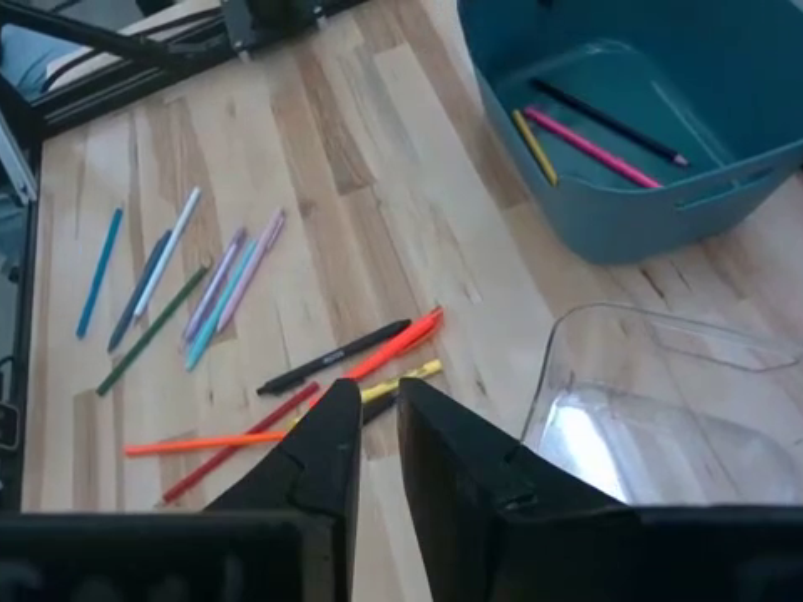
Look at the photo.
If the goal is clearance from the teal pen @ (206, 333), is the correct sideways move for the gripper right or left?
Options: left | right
right
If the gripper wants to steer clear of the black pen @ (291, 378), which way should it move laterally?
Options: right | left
right
